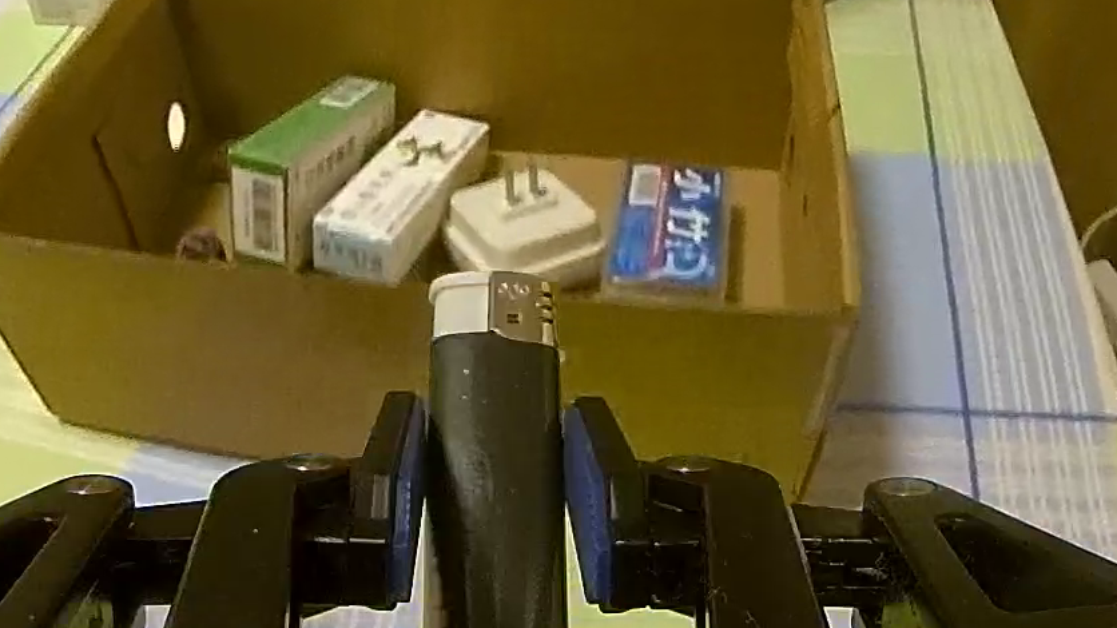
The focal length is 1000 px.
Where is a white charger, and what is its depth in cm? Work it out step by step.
Position in the image: (521, 223)
Opposite edges: (449, 207), (602, 236)
Size in the image = √((602 − 449)² + (236 − 207)²) = 156 px
Real size ≈ 7.2 cm
Distance from the camera = focal length × real size ÷ size in the image = 1000 × 7.2 ÷ 156 = 46.2 cm
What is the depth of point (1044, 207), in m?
0.492
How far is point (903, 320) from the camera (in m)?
0.447
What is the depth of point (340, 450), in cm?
39.0
